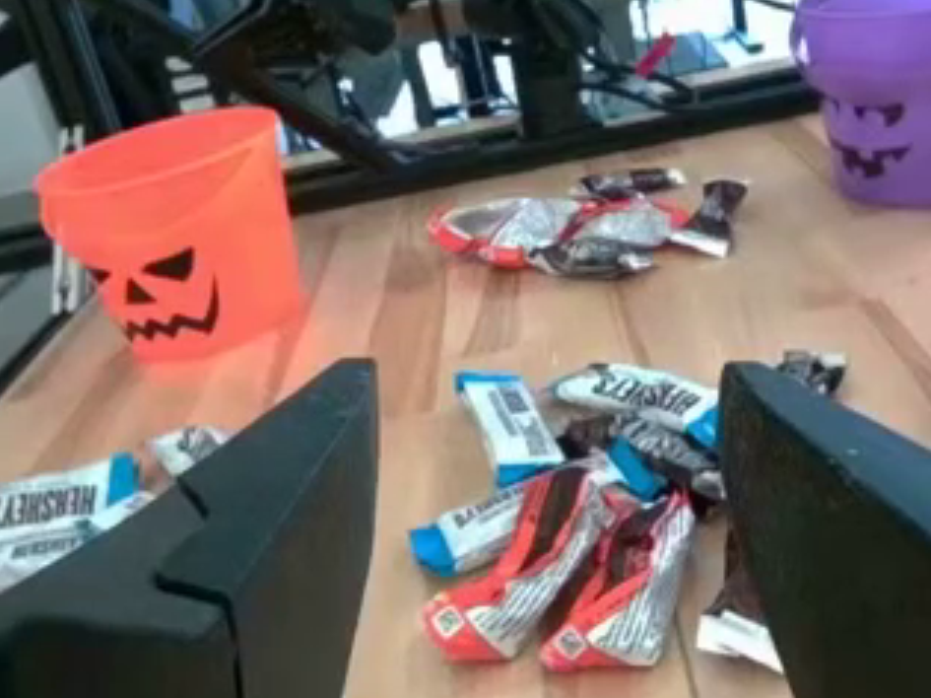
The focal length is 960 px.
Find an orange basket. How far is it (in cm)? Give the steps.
Position in the image: (164, 202)
Opposite edges: (77, 259), (288, 217)
Span in the image = √((288 - 77)² + (259 - 217)²) = 215 px
True span ≈ 12.1 cm
Depth = focal length × true span / span in the image = 960 × 12.1 / 215 = 54.0 cm
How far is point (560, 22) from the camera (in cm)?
71.3
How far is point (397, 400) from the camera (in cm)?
46.7
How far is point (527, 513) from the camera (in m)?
0.339
